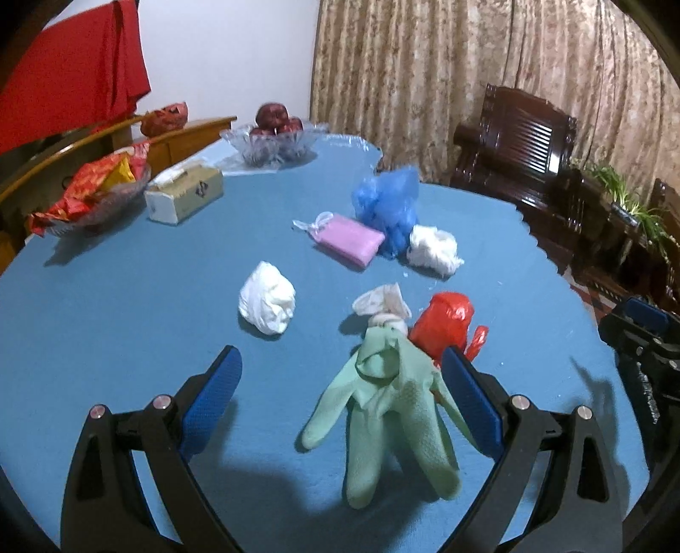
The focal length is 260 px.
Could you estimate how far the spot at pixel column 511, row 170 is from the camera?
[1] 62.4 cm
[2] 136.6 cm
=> 2
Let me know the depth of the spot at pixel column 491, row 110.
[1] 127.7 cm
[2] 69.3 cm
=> 1
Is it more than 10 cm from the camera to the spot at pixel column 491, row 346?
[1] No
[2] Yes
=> 2
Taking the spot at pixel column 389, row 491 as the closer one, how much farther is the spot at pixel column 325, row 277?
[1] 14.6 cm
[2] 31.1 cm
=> 1
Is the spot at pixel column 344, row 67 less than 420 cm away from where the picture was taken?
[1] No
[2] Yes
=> 2
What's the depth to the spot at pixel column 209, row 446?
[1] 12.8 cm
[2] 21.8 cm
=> 1
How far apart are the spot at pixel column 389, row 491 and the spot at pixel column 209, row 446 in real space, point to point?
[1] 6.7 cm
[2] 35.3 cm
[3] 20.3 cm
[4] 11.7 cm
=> 4
